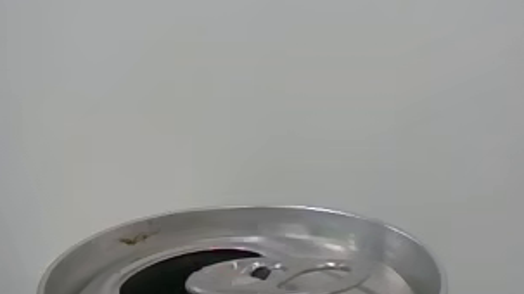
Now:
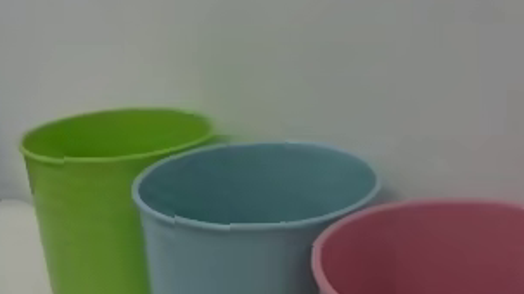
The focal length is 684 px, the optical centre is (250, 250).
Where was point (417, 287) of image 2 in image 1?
out of view
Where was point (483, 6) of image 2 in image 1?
out of view
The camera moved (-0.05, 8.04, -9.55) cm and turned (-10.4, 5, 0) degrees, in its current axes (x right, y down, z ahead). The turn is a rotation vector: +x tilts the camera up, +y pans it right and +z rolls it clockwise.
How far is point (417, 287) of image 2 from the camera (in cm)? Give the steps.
In image 1: out of view, so can't triangulate
Depth by eye ≈ 41.1 cm
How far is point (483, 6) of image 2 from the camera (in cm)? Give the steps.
In image 1: out of view, so can't triangulate
Depth by eye ≈ 39.7 cm
